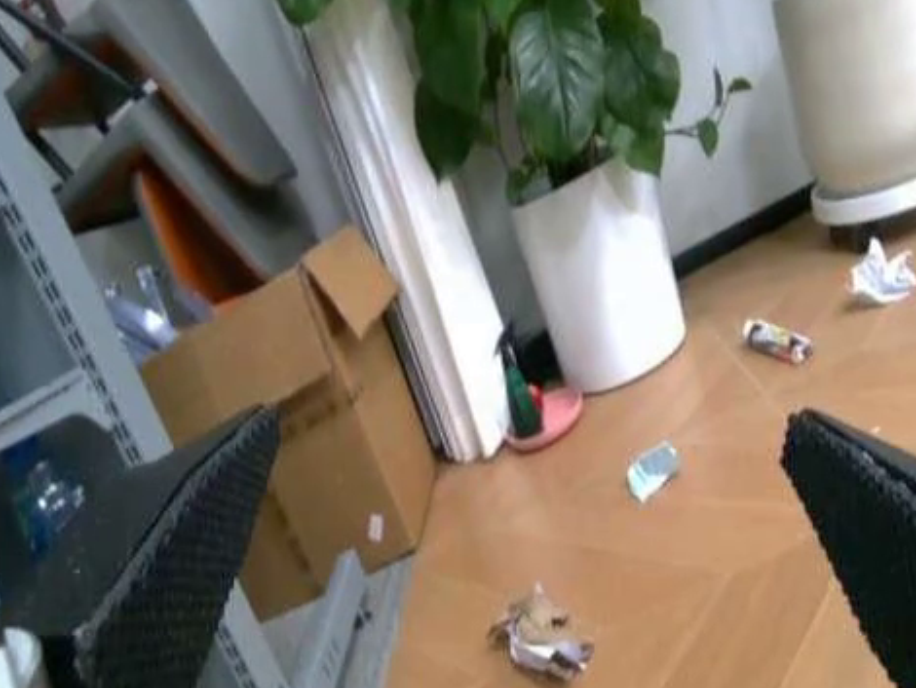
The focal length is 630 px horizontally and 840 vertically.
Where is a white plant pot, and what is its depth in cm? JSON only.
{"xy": [591, 236], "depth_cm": 145.5}
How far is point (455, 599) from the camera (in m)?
1.157
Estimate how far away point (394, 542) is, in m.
1.335
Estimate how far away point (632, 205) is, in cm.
145.8
